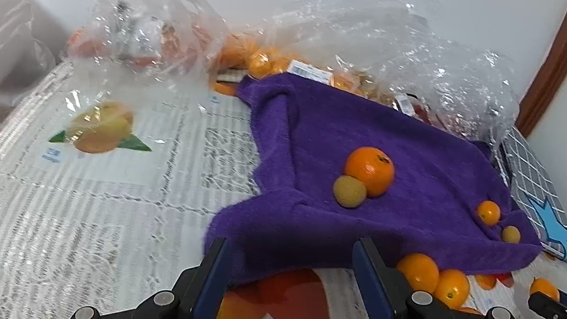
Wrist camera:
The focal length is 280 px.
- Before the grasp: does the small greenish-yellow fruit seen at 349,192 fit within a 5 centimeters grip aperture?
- Yes
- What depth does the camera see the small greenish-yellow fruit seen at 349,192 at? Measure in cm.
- The small greenish-yellow fruit seen at 349,192 sits about 20.8 centimeters away.
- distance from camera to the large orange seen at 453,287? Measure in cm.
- The large orange seen at 453,287 sits about 16.0 centimeters away.
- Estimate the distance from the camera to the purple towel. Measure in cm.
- It's 29.4 centimeters away.
